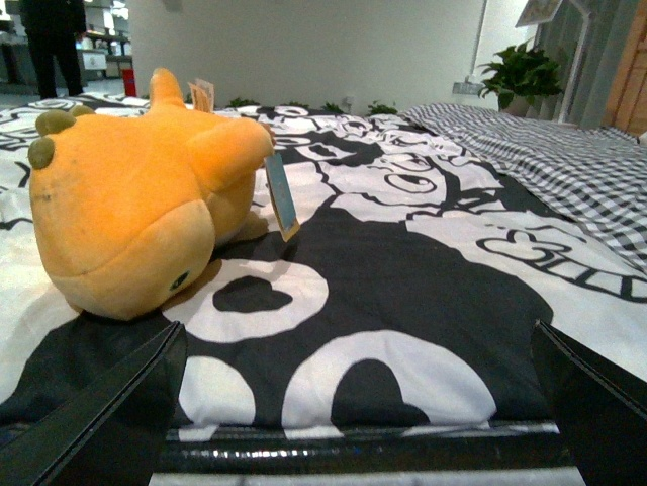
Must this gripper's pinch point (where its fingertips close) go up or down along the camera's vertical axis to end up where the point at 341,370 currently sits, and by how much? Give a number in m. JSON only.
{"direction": "down", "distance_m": 0.048}

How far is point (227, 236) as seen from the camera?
355mm

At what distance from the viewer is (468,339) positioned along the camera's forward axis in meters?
0.254

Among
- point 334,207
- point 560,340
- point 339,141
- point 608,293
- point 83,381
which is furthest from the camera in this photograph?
point 339,141

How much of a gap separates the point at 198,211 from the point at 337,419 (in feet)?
0.525

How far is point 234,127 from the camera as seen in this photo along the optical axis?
308 mm

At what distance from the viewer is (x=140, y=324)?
0.254 meters

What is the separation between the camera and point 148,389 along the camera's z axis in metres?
0.081

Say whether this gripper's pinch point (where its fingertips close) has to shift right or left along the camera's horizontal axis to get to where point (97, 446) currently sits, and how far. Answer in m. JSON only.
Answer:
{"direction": "left", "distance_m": 0.045}

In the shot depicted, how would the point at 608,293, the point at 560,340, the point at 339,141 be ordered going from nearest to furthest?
the point at 560,340, the point at 608,293, the point at 339,141

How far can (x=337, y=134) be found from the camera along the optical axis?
1.000 metres

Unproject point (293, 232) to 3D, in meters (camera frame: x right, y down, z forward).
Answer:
(-0.026, -0.013, 0.352)

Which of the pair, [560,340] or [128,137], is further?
[128,137]

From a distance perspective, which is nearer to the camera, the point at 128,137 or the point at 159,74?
the point at 128,137

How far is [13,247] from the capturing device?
0.332m

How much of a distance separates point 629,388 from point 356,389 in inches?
6.51

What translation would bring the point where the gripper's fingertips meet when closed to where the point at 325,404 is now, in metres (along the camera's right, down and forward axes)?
(-0.007, 0.064, 0.120)

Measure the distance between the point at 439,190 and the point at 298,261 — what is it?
0.306 meters

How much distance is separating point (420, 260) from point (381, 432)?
159mm

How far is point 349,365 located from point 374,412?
0.096 ft

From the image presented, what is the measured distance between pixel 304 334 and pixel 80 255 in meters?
0.136

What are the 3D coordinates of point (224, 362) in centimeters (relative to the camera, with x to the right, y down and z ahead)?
(-5.7, 6.7, 23.3)

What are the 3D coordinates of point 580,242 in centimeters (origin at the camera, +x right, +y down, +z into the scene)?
(25.4, -0.5, 39.4)

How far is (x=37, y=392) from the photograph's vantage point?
0.687 ft

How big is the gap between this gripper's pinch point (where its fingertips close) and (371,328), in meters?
0.162

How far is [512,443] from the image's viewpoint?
0.752 feet
